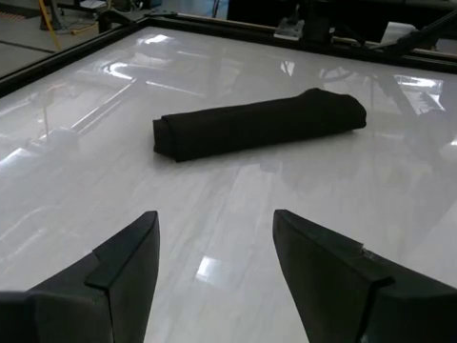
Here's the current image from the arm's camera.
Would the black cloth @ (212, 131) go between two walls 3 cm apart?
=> No.
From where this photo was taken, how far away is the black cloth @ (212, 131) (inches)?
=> Around 13 in.
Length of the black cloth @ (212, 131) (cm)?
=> It's about 25 cm long.
